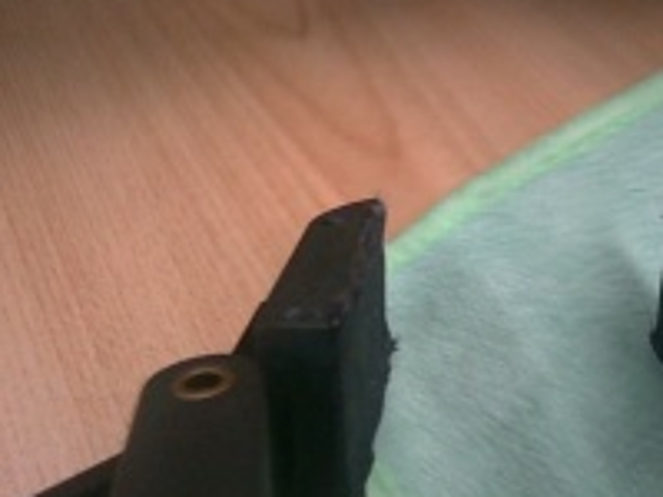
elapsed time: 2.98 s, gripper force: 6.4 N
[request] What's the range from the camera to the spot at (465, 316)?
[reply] 117 millimeters
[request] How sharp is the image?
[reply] Rather soft and blurry.
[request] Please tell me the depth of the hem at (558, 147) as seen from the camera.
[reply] 129 millimeters
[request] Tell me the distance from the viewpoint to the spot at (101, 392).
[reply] 125 millimeters
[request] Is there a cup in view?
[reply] No, there isn't.
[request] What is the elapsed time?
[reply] 2.98 s
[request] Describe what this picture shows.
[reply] A black gripper finger is held over a wood-grain surface and a pale green fuzzy cloth with a brighter green edge.
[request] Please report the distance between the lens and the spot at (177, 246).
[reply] 137 millimeters
